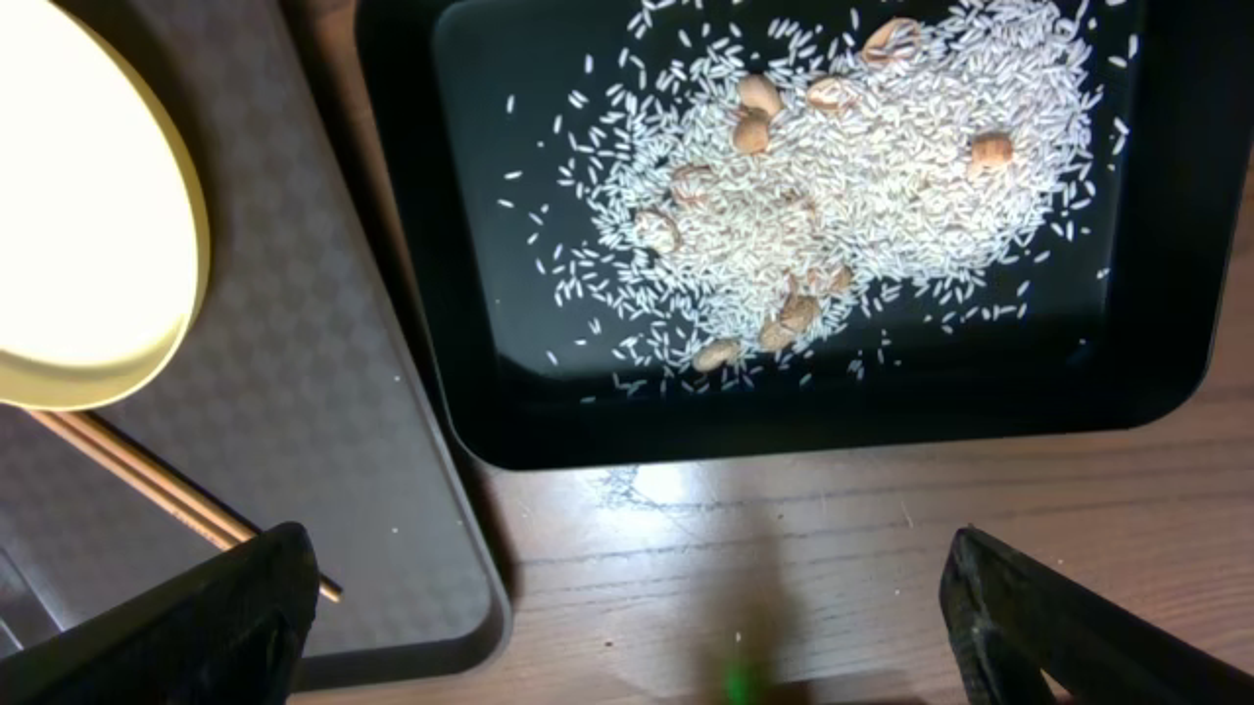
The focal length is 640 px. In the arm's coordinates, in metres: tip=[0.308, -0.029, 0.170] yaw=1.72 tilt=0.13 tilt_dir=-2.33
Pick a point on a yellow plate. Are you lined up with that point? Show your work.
Yellow plate: pixel (102, 198)
Going straight down, the gripper lands at: (657, 295)
Error right in the picture ≈ -0.242 m
Error up in the picture ≈ 0.037 m
Picture right, in the arm's axes = (cos(yaw), sin(yaw)) = (cos(1.72), sin(1.72)) = (-0.149, 0.989)
Picture up, in the arm's axes = (-sin(yaw), cos(yaw)) = (-0.989, -0.149)
Move = error right · picture right + error up · picture up = -0.242 · (-0.149, 0.989) + 0.037 · (-0.989, -0.149) = (-0.001, -0.245) m
Goal = tip + move = (0.308, -0.029) + (-0.001, -0.245) = (0.307, -0.274) m
Distance to move = √((-0.001)² + (-0.245)²) = 0.245 m
Lined up (within 0.02 m)? 0.245 ≥ 0.02, so no
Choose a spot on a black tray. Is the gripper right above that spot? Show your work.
Black tray: pixel (1082, 369)
Going straight down, the gripper lands at: (657, 295)
Error right in the picture ≈ 0.172 m
Error up in the picture ≈ -0.024 m
Picture right, in the arm's axes = (cos(yaw), sin(yaw)) = (cos(1.72), sin(1.72)) = (-0.149, 0.989)
Picture up, in the arm's axes = (-sin(yaw), cos(yaw)) = (-0.989, -0.149)
Move = error right · picture right + error up · picture up = 0.172 · (-0.149, 0.989) + (-0.024) · (-0.989, -0.149) = (-0.002, 0.174) m
Goal = tip + move = (0.308, -0.029) + (-0.002, 0.174) = (0.306, 0.145) m
Distance to move = √((-0.002)² + 0.174²) = 0.174 m
Lined up (within 0.02 m)? 0.174 ≥ 0.02, so no
